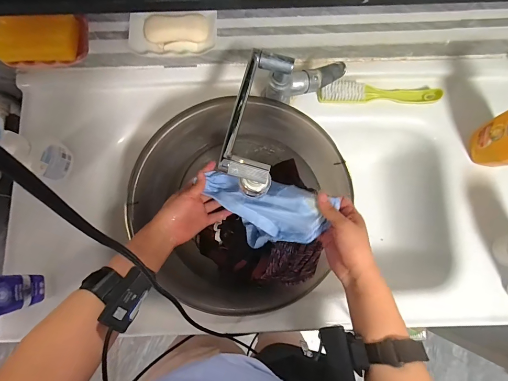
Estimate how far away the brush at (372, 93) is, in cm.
59.5
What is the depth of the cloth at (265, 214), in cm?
51.0
